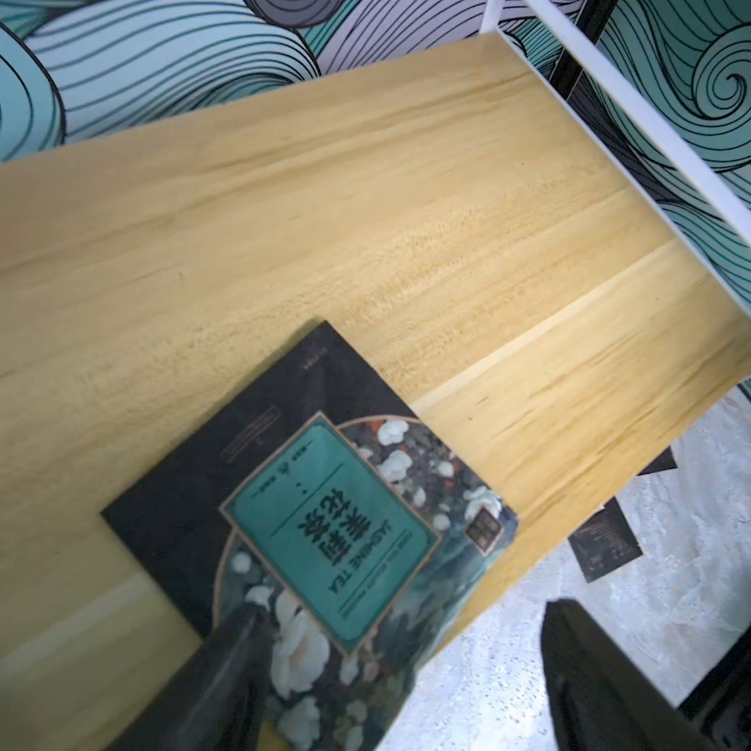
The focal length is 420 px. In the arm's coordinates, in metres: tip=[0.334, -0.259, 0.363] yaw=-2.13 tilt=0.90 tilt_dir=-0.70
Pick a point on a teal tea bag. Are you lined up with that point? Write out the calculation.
Teal tea bag: at (335, 521)
Going straight down, the gripper lands at: (395, 615)
Offset right in the picture ~ -0.017 m
Offset up in the picture ~ 0.022 m
Picture right, in the arm's axes = (cos(yaw), sin(yaw)) = (cos(-2.13), sin(-2.13)) = (-0.531, -0.848)
Picture up, in the arm's axes = (-sin(yaw), cos(yaw)) = (0.848, -0.531)
Move = offset right * picture right + offset up * picture up = -0.017 * (-0.531, -0.848) + 0.022 * (0.848, -0.531) = (0.028, 0.003) m
Goal = tip + move = (0.334, -0.259) + (0.028, 0.003) = (0.362, -0.256) m
Length of the move = sqrt(0.028**2 + 0.003**2) = 0.028 m
Lined up (within 0.02 m)? 0.028 >= 0.02, so no
